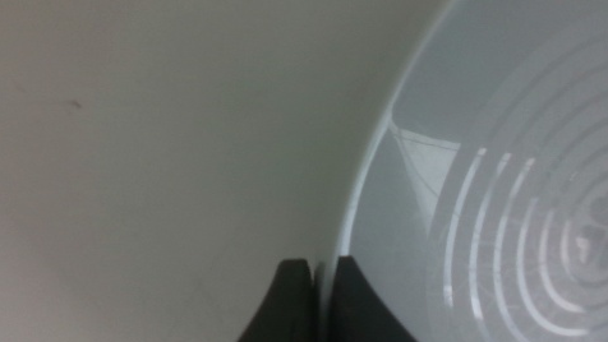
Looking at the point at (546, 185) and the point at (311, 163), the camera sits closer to the point at (546, 185).
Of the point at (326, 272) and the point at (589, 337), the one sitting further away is the point at (589, 337).
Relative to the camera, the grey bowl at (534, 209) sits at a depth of 135 mm.
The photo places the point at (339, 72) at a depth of 154 mm.
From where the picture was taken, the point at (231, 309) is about 166 mm away.
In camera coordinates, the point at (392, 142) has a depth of 125 mm.
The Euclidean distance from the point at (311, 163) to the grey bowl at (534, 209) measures 58 mm.
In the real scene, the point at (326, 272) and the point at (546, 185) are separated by 56 mm, point to point.
